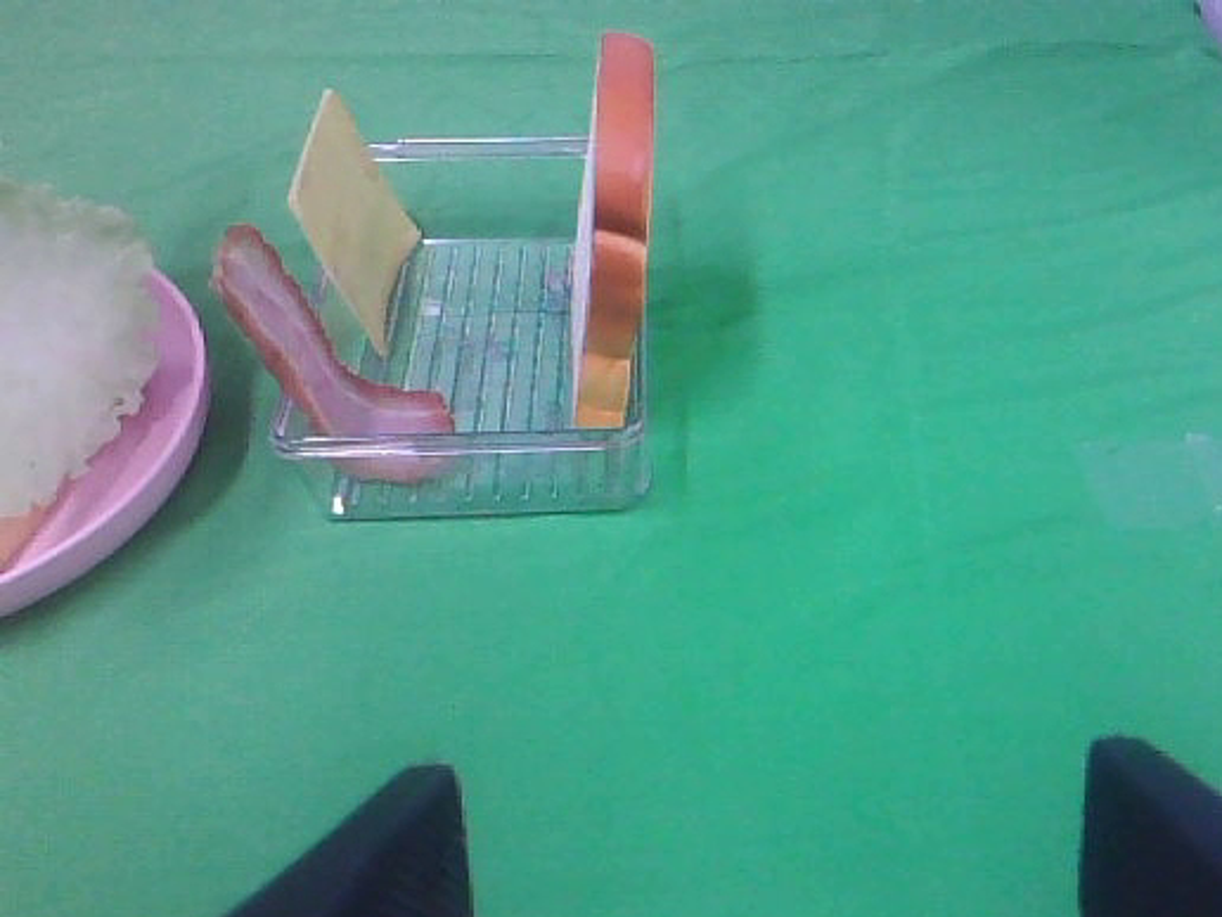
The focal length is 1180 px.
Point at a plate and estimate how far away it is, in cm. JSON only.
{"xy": [107, 503], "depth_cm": 45.2}
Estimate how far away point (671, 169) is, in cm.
60.8
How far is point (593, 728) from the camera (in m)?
0.405
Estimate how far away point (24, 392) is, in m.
0.450
